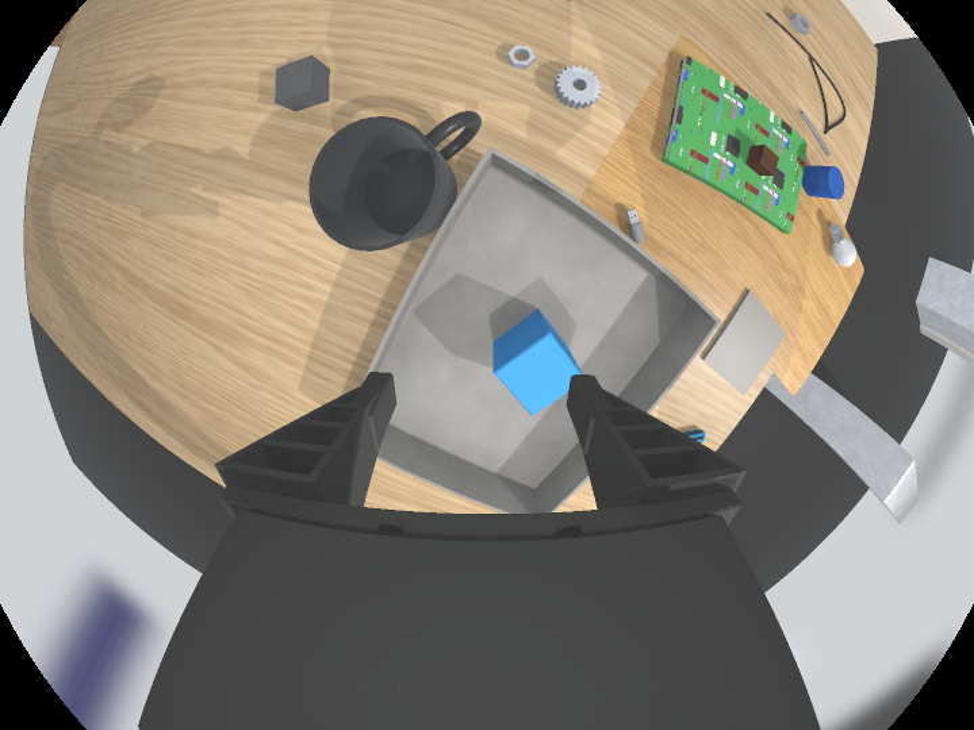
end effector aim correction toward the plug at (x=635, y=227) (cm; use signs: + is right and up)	(12.7, 5.8)
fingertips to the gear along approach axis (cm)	16.8
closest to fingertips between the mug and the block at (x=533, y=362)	block
